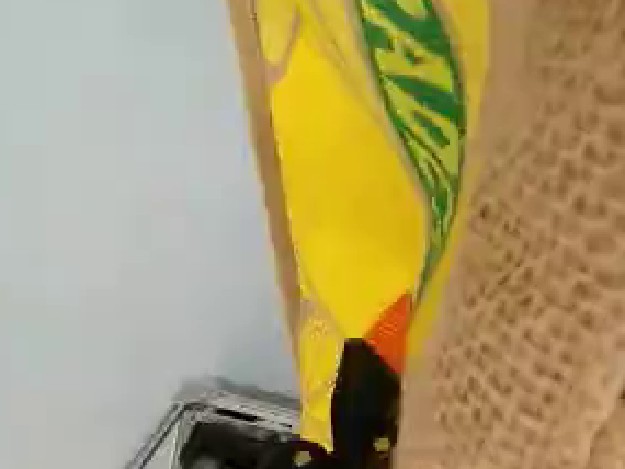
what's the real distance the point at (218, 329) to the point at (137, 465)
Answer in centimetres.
26.6
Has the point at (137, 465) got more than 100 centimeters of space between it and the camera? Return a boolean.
false
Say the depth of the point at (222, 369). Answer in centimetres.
99.6
